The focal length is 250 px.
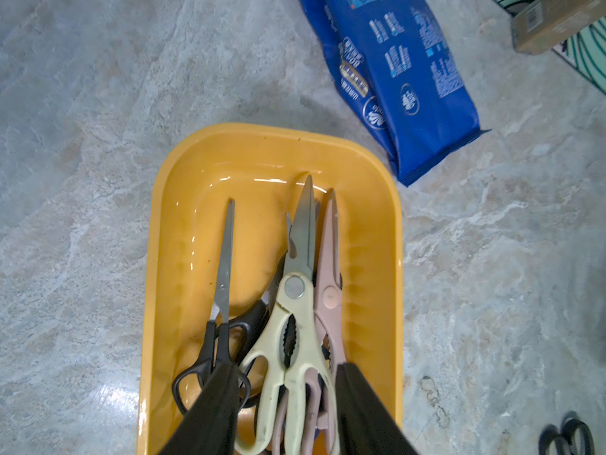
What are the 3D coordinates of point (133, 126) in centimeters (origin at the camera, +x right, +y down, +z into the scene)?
(-13.6, -7.6, 19.7)

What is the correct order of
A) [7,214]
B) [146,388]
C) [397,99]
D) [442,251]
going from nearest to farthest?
[146,388]
[7,214]
[397,99]
[442,251]

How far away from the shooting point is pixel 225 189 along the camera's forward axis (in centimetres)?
21.1

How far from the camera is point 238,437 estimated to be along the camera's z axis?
0.619 ft

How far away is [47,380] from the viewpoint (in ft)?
0.549

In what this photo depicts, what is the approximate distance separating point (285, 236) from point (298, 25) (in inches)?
7.44

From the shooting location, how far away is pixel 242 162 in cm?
20.6

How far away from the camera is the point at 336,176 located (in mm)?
223

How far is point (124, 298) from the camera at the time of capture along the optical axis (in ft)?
0.609

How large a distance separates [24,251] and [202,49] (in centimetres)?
20.1

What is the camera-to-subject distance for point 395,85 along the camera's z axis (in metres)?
0.234

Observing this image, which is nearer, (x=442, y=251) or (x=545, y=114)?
(x=442, y=251)

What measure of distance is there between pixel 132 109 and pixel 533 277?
45.1 centimetres

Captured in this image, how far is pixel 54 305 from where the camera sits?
17.2cm

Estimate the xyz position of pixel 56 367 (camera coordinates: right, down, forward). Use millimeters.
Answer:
(-178, 94, 170)

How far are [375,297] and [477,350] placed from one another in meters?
0.173

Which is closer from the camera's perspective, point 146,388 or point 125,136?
point 146,388

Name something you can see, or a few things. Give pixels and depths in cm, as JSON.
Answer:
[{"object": "box", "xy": [180, 197], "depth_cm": 17.0}]
